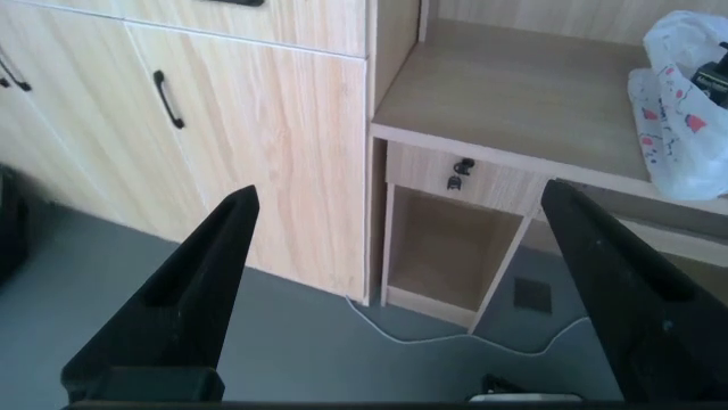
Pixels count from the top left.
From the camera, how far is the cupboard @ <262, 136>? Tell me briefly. Maybe 26.5 inches.
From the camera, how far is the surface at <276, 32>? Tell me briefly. Maybe 20.7 inches.
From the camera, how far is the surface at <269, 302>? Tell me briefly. Maybe 41.7 inches.
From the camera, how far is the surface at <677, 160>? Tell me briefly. Maybe 18.7 inches.
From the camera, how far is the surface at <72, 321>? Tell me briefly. Maybe 40.7 inches.
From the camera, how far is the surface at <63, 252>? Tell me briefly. Maybe 45.9 inches.
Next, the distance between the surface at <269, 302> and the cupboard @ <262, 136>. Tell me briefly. Looks like 21.9 inches.
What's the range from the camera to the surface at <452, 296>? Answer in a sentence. It's roughly 37.6 inches from the lens.
